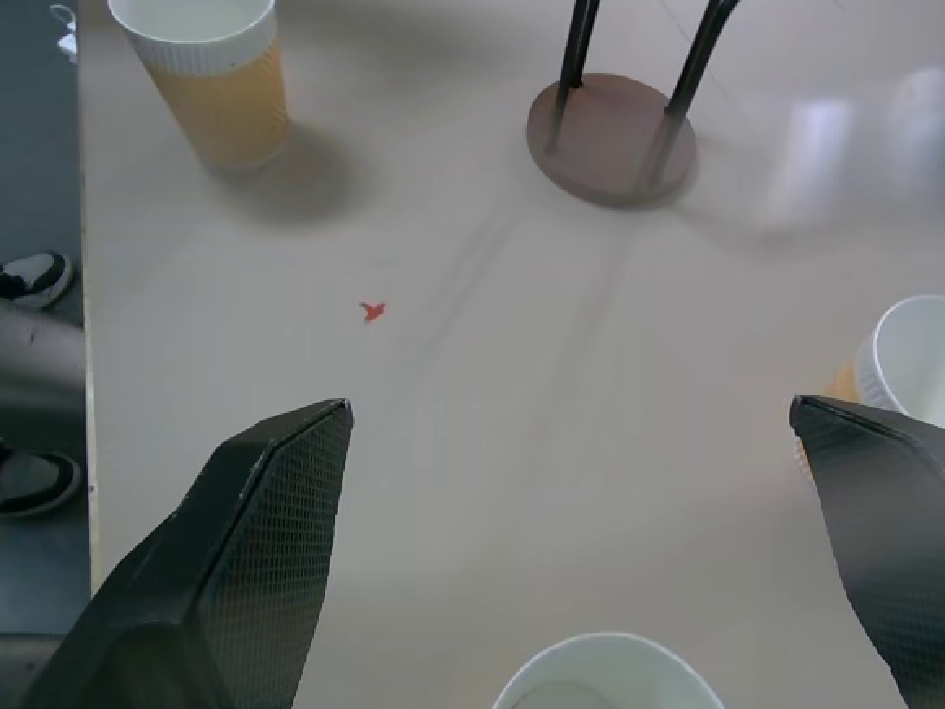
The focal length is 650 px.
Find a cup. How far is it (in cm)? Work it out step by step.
Position in the image: (222, 59)
Opposite edges: (149, 72), (280, 59)
Span in the image = sqrt((280 - 149)^2 + (72 - 59)^2) = 132 px
Actual span: about 5.9 cm
Depth = focal length * actual span / span in the image = 650 * 5.9 / 132 = 29.1 cm
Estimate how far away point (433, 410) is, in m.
0.296
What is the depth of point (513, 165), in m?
0.377
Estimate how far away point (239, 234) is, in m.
0.332
